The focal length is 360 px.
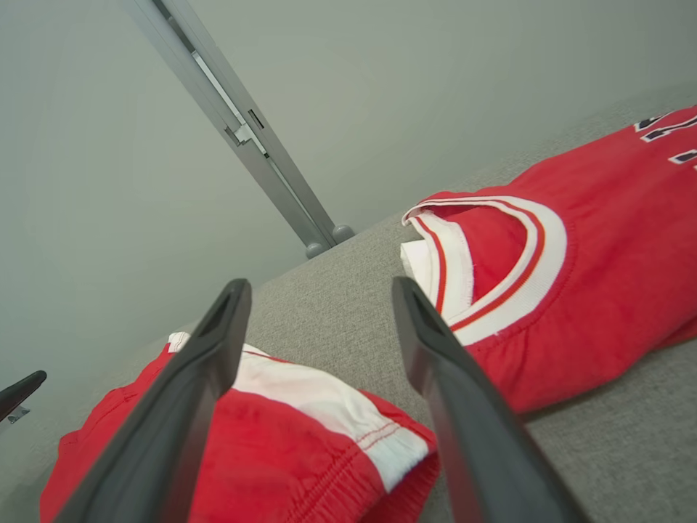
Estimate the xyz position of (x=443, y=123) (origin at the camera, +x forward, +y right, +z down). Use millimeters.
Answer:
(571, 149, -216)

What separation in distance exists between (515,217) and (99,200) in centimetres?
62.8

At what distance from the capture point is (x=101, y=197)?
55.8cm

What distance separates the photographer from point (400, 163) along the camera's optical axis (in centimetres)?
60.0

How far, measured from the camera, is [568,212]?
0.195 m

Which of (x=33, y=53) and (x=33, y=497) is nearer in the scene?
(x=33, y=497)

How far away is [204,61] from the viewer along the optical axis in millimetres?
478

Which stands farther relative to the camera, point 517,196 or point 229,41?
point 229,41

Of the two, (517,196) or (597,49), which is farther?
(597,49)

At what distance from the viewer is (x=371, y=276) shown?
28.8cm

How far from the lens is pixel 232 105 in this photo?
516mm

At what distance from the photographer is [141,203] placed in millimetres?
573

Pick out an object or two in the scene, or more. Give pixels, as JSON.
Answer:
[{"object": "waistband", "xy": [279, 449]}]

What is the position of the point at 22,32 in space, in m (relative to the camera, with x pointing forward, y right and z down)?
(0.423, -0.447, -0.317)

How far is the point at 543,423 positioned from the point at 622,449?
27 mm

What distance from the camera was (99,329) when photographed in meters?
0.704

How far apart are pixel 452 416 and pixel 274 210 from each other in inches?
22.58

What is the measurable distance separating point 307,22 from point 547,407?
1.698 feet
